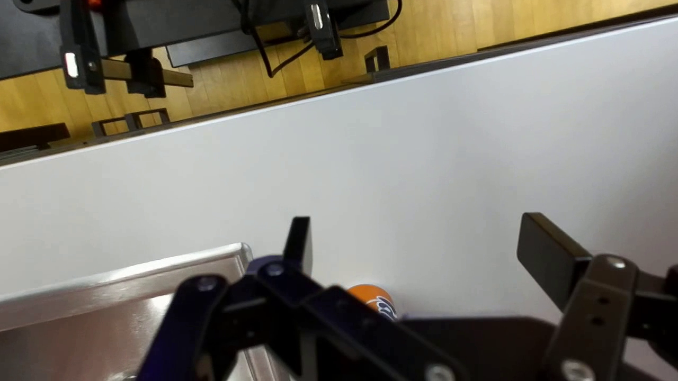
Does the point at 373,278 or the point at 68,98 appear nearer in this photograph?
the point at 373,278

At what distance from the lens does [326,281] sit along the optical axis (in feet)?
1.200

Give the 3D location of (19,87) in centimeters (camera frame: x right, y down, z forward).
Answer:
(-93.9, -28.9, 112.6)

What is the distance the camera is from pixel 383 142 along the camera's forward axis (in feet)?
1.094

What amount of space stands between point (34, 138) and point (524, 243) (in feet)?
4.149

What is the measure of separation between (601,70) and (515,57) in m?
0.076

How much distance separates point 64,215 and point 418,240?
316 millimetres

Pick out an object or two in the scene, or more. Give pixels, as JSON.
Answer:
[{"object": "orange can", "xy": [368, 295]}]

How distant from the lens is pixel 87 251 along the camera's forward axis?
0.349m

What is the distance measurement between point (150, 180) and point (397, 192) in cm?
21.6

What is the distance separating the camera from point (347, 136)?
33.1 centimetres

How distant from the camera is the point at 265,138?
0.329 metres

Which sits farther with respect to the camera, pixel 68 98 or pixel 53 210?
pixel 68 98

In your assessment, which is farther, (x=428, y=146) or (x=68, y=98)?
(x=68, y=98)

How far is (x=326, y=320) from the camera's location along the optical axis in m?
0.085

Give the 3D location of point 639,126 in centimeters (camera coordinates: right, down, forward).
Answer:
(26.0, -5.3, 33.9)

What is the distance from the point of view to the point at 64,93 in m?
1.136

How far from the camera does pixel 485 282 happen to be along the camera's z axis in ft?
1.225
